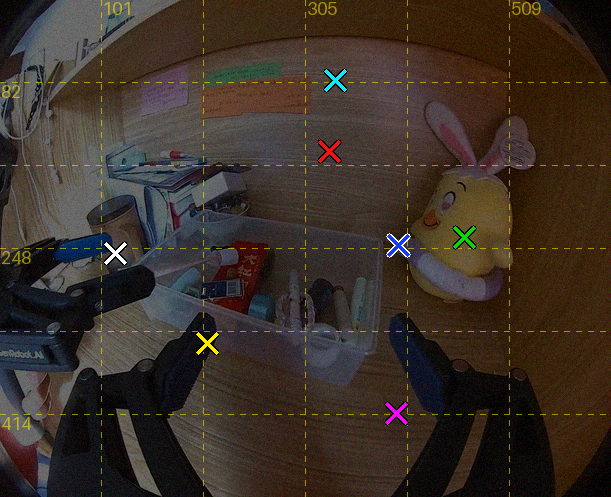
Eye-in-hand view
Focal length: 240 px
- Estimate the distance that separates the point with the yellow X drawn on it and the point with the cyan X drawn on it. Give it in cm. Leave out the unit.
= 36.2
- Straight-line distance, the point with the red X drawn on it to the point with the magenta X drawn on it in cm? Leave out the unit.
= 35.8
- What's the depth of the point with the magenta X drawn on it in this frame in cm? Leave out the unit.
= 16.7
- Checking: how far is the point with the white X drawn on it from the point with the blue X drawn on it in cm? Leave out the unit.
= 40.5
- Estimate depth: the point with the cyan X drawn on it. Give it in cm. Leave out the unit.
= 28.0
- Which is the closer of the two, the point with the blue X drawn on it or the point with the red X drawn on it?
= point with the blue X drawn on it
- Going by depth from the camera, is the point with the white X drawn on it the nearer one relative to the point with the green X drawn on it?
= No.
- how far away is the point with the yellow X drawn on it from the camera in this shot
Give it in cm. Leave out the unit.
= 9.0
